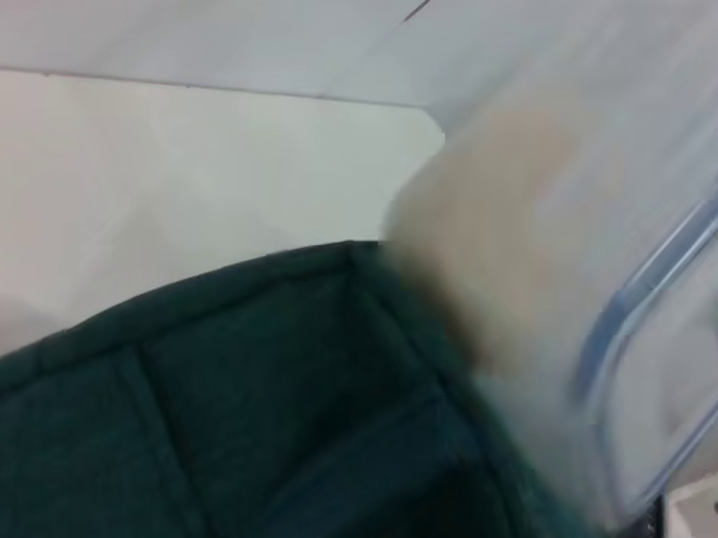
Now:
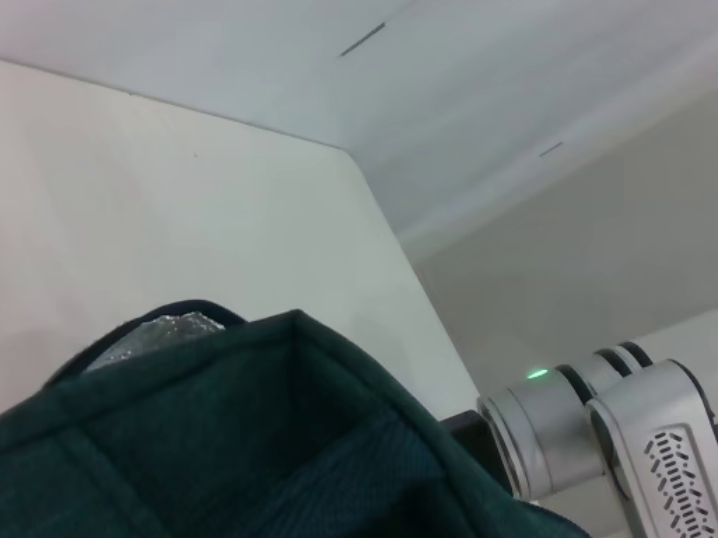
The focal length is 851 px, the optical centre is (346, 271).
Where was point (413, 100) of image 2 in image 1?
[486, 53]
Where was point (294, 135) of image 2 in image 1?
[366, 102]
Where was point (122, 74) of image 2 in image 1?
[185, 72]
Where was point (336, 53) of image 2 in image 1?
[398, 21]
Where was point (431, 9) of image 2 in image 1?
out of view
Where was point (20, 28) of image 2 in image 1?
[81, 46]
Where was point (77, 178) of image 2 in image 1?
[149, 184]
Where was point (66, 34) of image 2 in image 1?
[125, 44]
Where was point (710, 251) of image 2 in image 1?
out of view
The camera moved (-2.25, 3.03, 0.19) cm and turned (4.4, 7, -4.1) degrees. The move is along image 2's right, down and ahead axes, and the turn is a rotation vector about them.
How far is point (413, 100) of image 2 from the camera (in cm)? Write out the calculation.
Match in image 1: (486, 53)
Lens distortion: small
With the camera's turn undone = (486, 53) rotated by (-4.4, -7, 4.1) degrees = (392, 130)
Shift in y = 130 − 100 = 30 px
Pixels from centre = 130 − 271 = -141 px
Depth = (focal length × move down − pixels from centre × move ahead) / shift = (851 × 3.03 − (-141) × 0.19) / 30 = (2578.53 − (-26.79)) / 30 = 2605.32 / 30 = 86.8 cm
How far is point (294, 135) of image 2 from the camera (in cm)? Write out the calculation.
Match in image 1: (366, 102)
Lens distortion: small
With the camera's turn undone = (366, 102) rotated by (-4.4, -7, 4.1) degrees = (272, 167)
Shift in y = 167 − 135 = 32 px
Pixels from centre = 167 − 271 = -104 px
Depth = (focal length × move down − pixels from centre × move ahead) / shift = (851 × 3.03 − (-104) × 0.19) / 32 = (2578.53 − (-19.76)) / 32 = 2598.29 / 32 = 81.2 cm
